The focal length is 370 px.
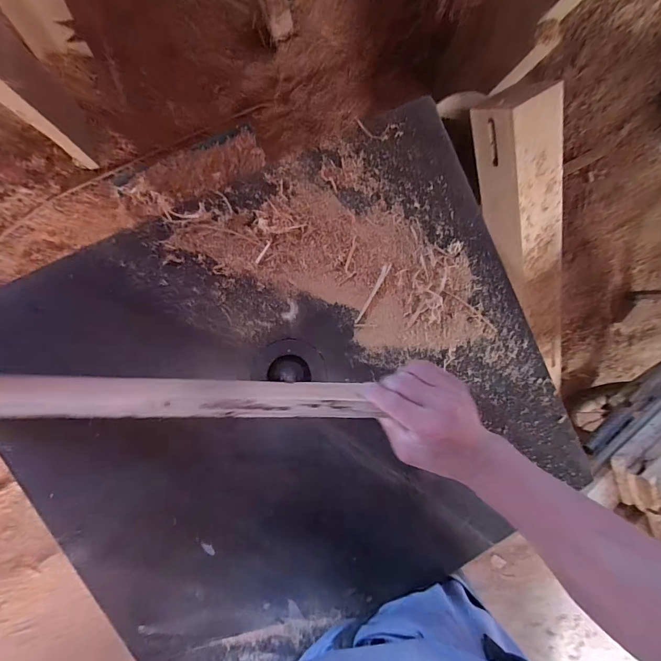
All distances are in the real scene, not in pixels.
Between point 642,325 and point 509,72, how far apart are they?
1.062 m

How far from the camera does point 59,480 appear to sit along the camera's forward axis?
1.345ft

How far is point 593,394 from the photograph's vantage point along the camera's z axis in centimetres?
130.1

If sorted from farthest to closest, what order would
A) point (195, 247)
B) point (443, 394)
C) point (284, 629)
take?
1. point (284, 629)
2. point (195, 247)
3. point (443, 394)

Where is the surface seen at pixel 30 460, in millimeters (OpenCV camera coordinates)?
(-321, 139, 397)

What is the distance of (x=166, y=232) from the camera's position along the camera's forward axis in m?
0.415

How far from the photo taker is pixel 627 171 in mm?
1346

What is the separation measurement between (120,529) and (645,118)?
6.134 ft

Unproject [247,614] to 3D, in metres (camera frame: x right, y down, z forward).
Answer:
(-0.103, 0.351, 0.459)

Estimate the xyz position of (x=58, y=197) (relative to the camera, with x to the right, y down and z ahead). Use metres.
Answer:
(-0.739, -0.363, 1.012)

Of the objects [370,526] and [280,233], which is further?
[370,526]

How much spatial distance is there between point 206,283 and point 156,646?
43.2cm

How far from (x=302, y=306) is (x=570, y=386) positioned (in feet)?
4.441

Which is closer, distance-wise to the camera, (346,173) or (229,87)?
(346,173)

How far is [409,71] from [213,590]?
1.330 meters

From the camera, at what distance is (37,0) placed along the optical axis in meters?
0.856

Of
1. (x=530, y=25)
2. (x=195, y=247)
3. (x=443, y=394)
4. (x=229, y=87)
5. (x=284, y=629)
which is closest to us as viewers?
(x=443, y=394)

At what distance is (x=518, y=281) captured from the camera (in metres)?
0.902

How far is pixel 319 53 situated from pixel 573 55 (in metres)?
0.754

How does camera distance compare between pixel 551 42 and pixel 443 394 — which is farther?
pixel 551 42

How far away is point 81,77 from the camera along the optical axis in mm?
1002

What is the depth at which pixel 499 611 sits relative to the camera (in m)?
1.493

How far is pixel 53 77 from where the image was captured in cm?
98.0
